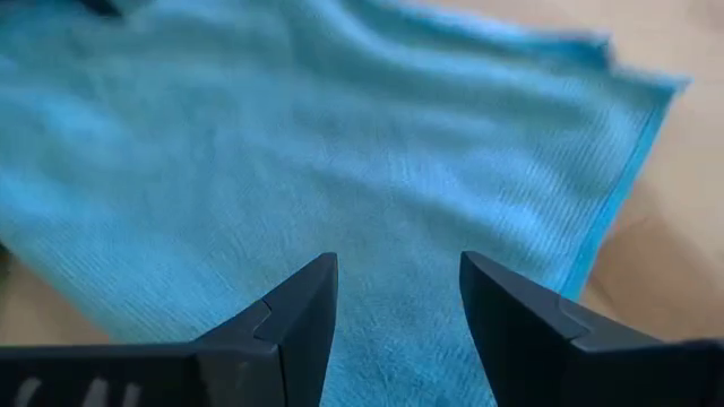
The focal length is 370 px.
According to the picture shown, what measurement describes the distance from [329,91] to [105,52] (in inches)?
4.89

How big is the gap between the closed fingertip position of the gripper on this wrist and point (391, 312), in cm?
2.1

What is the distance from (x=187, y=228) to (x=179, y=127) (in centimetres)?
5.3

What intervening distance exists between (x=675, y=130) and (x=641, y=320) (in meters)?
0.08

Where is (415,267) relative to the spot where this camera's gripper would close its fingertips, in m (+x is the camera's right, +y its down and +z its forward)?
(0.006, 0.003, 0.019)

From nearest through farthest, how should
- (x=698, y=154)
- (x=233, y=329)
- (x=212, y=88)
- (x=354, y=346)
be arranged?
(x=233, y=329), (x=354, y=346), (x=698, y=154), (x=212, y=88)

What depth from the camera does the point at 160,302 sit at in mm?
129

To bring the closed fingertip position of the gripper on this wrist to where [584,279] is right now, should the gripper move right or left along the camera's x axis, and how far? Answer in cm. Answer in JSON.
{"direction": "right", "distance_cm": 6.1}

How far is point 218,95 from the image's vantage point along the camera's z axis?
0.565 ft

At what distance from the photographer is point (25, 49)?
0.633ft

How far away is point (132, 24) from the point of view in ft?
0.63

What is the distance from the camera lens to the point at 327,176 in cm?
14.8

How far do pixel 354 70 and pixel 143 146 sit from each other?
0.10 metres

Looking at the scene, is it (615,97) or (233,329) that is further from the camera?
(615,97)

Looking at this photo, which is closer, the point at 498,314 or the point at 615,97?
the point at 498,314

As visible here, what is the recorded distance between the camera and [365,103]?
0.537 ft

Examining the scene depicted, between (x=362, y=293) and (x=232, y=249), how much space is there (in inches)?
2.06

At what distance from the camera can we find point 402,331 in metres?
0.12

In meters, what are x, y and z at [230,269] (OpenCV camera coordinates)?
(-0.051, 0.024, 0.134)

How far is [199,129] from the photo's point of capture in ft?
0.54

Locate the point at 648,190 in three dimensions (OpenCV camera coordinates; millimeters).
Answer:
(103, -5, 134)

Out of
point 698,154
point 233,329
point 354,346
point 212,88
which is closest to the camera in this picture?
point 233,329

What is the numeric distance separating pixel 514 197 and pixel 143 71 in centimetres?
18.5

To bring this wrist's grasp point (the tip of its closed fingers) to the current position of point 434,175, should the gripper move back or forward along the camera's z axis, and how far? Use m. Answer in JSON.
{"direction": "forward", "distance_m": 0.035}

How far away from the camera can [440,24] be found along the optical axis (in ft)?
0.58

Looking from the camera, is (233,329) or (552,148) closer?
(233,329)

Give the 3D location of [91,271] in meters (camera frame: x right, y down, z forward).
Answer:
(-0.104, 0.025, 0.135)
